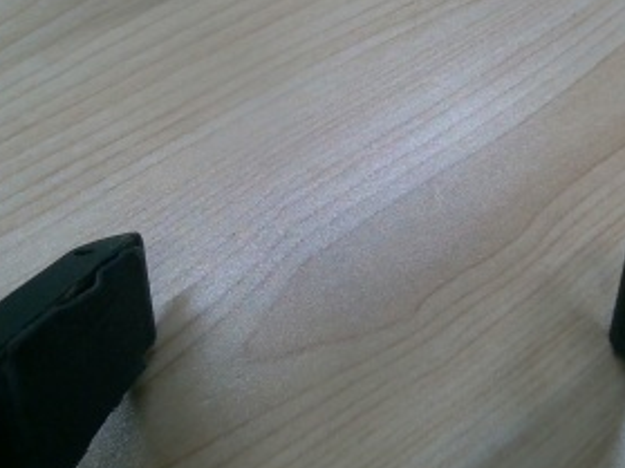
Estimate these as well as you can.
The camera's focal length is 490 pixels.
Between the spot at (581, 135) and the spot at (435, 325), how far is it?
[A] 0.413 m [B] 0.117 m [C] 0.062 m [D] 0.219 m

[C]

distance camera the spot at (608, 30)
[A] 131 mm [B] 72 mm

[A]

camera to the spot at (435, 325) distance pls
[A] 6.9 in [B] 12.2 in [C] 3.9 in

[C]

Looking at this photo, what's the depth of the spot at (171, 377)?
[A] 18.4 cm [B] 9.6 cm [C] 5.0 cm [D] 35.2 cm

[B]

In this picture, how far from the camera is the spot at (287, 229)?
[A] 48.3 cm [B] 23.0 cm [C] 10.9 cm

[C]

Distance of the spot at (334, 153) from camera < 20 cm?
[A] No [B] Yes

[B]

